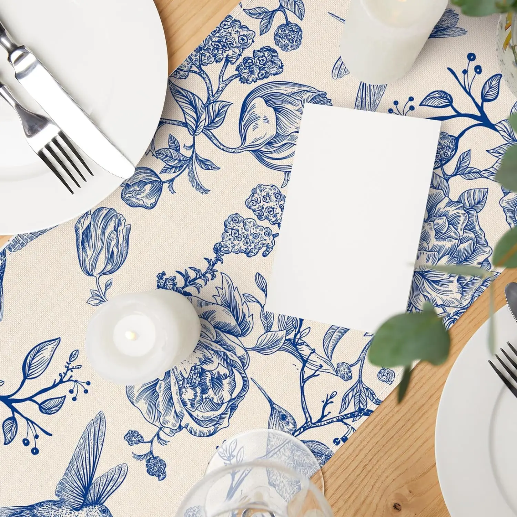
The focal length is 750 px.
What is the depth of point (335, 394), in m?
0.56
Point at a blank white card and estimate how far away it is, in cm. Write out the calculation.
Pixel: (352, 217)
Opposite edges: (324, 322), (379, 113)
Span in pixels = √((379 - 324)² + (322 - 113)²) = 216 px
Physical span ≈ 15.9 cm
Distance = focal length · physical span / span in pixels = 750 · 15.9 / 216 = 55.2 cm
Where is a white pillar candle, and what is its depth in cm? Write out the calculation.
Pixel: (141, 335)
Opposite edges: (87, 356), (196, 315)
Span in pixels = √((196 - 87)² + (356 - 315)²) = 116 px
Physical span ≈ 8.3 cm
Distance = focal length · physical span / span in pixels = 750 · 8.3 / 116 = 53.7 cm
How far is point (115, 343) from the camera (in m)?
0.54
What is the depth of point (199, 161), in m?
0.57
